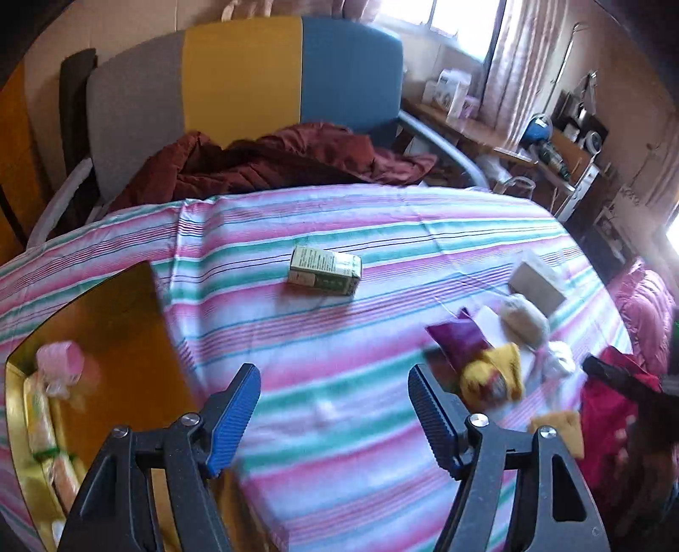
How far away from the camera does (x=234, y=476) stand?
0.161 meters

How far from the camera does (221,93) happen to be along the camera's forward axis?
0.557m

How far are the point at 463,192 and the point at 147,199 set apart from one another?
2.059 feet

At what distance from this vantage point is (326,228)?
13.13 inches

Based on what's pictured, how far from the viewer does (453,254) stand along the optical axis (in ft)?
1.141

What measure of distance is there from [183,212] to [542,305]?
0.551m

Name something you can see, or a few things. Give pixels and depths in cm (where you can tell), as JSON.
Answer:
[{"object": "gold-lined box", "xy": [106, 331]}, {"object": "small green carton", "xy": [325, 271], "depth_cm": 25.4}]

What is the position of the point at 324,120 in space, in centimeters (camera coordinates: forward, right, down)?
(72.5, -3.2, -58.4)

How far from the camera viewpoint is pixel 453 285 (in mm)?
312

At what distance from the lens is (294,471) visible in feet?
0.557

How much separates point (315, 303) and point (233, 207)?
0.193 meters

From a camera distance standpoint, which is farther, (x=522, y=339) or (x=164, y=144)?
(x=164, y=144)

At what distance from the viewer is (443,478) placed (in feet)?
0.573

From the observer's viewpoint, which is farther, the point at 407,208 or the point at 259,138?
the point at 259,138

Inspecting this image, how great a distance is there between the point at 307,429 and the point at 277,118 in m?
0.844

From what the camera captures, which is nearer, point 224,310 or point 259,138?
point 224,310

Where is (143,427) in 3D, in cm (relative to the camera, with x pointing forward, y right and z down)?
(16.6, -17.1, 11.7)

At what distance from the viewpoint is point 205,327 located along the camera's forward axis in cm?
23.7
